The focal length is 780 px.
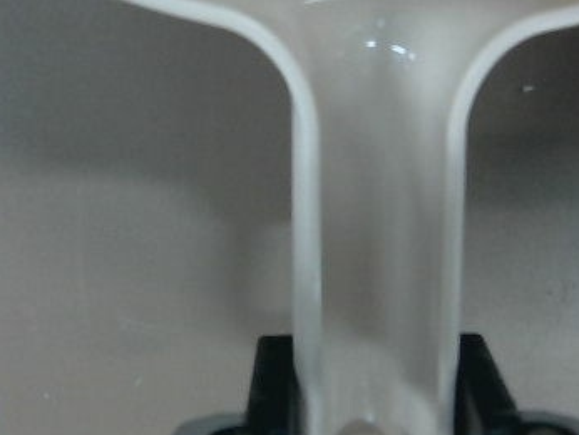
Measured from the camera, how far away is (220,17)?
0.407 feet

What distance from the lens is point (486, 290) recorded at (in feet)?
0.73

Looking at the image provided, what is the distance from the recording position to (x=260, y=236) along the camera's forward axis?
0.22 meters

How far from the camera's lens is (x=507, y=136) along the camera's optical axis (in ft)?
0.67

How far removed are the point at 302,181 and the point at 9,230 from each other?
0.12 metres

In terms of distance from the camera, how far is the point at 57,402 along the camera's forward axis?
239mm

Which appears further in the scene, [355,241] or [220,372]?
[220,372]

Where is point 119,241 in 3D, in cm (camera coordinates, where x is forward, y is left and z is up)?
(21.8, 4.7, -0.7)

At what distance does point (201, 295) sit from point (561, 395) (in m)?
0.11

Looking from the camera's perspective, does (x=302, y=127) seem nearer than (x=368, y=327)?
Yes

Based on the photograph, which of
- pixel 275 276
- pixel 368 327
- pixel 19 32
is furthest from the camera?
pixel 275 276

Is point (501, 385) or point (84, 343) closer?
point (501, 385)

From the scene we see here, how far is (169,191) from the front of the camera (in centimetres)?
21.2

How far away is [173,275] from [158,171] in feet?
0.10

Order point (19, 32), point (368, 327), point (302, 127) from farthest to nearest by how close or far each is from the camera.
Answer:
point (19, 32), point (368, 327), point (302, 127)

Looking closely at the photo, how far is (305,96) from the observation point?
12.5cm

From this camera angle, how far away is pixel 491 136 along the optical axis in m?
0.20

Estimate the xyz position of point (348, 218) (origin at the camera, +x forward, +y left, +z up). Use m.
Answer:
(0.146, -0.011, 0.000)

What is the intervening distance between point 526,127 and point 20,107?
132 millimetres

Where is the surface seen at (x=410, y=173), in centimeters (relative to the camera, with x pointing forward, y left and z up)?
(14.3, -2.2, 0.8)

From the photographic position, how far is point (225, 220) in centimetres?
21.5

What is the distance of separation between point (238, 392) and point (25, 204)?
0.08m

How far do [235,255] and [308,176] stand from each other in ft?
0.30
